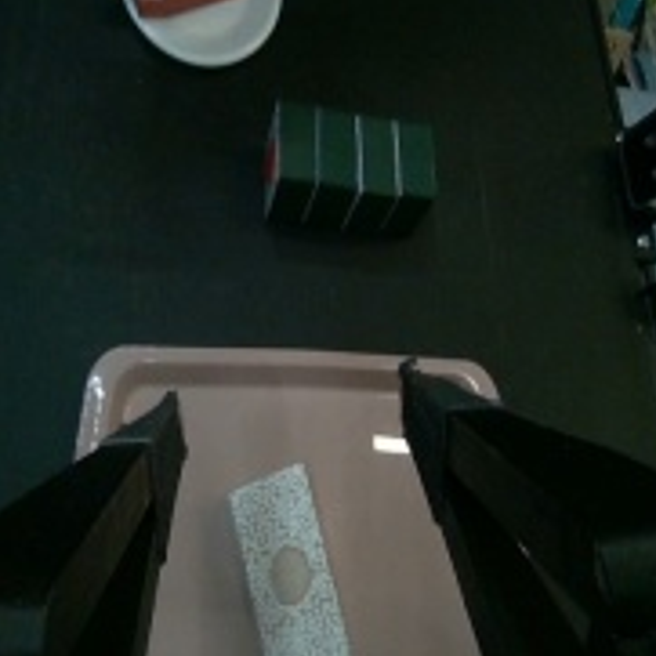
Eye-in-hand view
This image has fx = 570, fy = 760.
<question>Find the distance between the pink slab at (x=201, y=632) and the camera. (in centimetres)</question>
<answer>25.5 centimetres</answer>
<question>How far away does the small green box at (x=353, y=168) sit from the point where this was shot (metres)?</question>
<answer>0.298 metres</answer>
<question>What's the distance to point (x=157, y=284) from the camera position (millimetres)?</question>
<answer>282 millimetres</answer>
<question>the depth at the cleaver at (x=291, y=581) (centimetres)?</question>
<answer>25.1 centimetres</answer>
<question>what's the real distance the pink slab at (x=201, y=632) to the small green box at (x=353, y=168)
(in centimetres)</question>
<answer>18.6 centimetres</answer>
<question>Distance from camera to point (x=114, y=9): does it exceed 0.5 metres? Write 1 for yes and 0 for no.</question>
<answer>0</answer>
